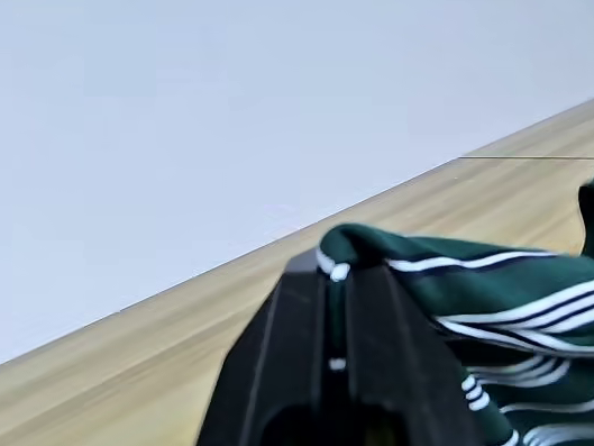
What's the camera's distance to the plain white wall located at 222,65, in inches?

23.7 in

If you measured from the camera, would pixel 436,299 or pixel 383,16 be closer?

pixel 436,299

Tell me how far into the scene pixel 377,54 sits, measured from the camera. (Unit: inches)

27.6 in

Report the depth value at pixel 73,212. (Unit: inches)

21.9 in

